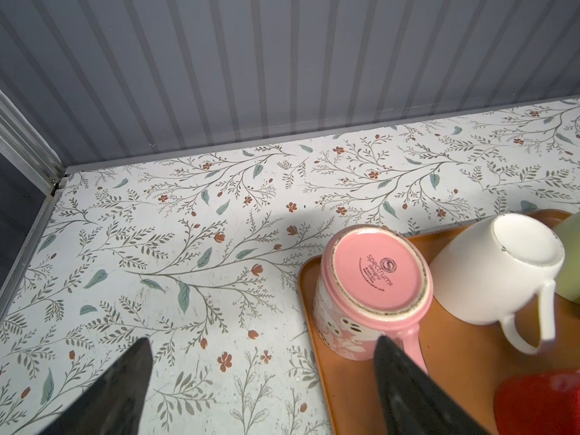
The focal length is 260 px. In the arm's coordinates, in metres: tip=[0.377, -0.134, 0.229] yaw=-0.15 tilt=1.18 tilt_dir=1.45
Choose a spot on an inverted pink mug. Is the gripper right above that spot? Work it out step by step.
Inverted pink mug: pixel (373, 276)
Where the gripper would land: (279, 406)
Error right in the image ≈ 0.082 m
Error up in the image ≈ 0.069 m
Image right, in the arm's axes = (cos(yaw), sin(yaw)) = (cos(-0.15), sin(-0.15)) = (0.989, -0.149)
Image up, in the arm's axes = (-sin(yaw), cos(yaw)) = (0.149, 0.989)
Move = error right × image right + error up × image up = 0.082 × (0.989, -0.149) + 0.069 × (0.149, 0.989) = (0.091, 0.056) m
Goal = tip + move = (0.377, -0.134) + (0.091, 0.056) = (0.468, -0.078) m
Length of the move = √(0.091² + 0.056²) = 0.107 m
Lined up (within 0.02 m)? 0.107 ≥ 0.02, so no
